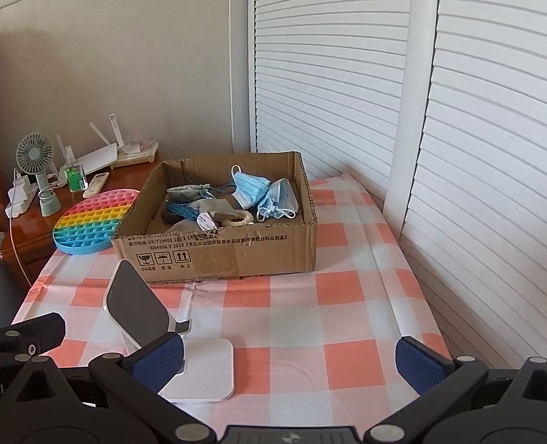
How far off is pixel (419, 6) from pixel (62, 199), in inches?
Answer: Somewhere around 35.2 in.
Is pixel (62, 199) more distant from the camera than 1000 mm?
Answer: no
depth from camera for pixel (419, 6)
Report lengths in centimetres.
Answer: I'd say 34.7 cm.
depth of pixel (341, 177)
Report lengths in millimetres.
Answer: 671 mm, roughly.
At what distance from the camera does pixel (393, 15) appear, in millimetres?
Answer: Looks like 435 mm.
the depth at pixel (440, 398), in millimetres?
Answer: About 61 mm.
